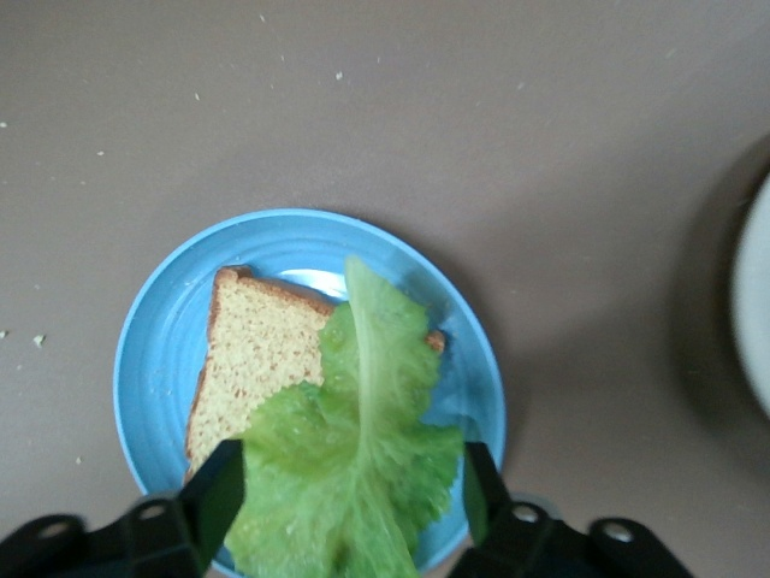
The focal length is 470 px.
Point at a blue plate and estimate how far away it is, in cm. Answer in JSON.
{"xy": [301, 246], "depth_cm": 22.4}
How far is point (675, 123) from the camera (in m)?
0.204
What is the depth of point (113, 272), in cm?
26.3
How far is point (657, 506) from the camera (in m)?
0.224
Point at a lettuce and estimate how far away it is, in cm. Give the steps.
Location: (349, 476)
Endpoints: (268, 401), (451, 483)
Size in the image = sqrt((451 - 268)^2 + (483 - 401)^2) = 201 px
Real size: about 9.5 cm
Depth = focal length * real size / size in the image = 470 * 9.5 / 201 = 22.2 cm
